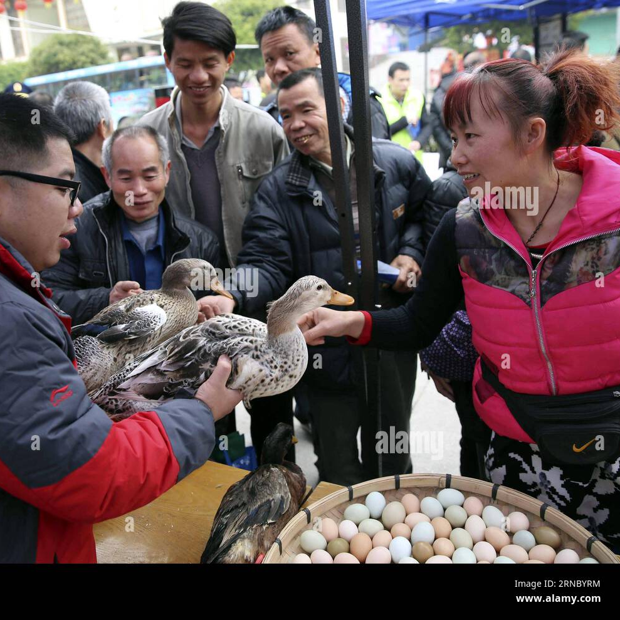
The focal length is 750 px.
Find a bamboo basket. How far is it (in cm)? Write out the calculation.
Location: (432, 488)
Endpoints: (295, 515), (615, 556)
Apparent span = √((615 - 295)² + (556 - 515)²) = 323 px
Real span ≈ 58.2 cm
Distance = focal length · real span / apparent span = 750 · 58.2 / 323 = 135.1 cm
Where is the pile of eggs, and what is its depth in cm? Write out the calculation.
Location: (431, 535)
Endpoints: (302, 533), (595, 560)
Apparent span = √((595 - 302)² + (560 - 533)²) = 294 px
Real span ≈ 52.1 cm
Distance = focal length · real span / apparent span = 750 · 52.1 / 294 = 132.9 cm
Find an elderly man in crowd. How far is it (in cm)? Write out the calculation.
Location: (316, 251)
Endpoints: (306, 68), (359, 479)
Apparent span = √((359 - 306)² + (479 - 68)²) = 414 px
Real span ≈ 95.8 cm
Distance = focal length · real span / apparent span = 750 · 95.8 / 414 = 173.6 cm
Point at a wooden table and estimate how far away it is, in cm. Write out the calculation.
Location: (175, 520)
Endpoints: (99, 551), (336, 486)
Apparent span = √((336 - 99)² + (551 - 486)²) = 246 px
Real span ≈ 52.6 cm
Distance = focal length · real span / apparent span = 750 · 52.6 / 246 = 160.4 cm
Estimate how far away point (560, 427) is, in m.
1.33
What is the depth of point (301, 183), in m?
1.65
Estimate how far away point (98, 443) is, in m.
1.06
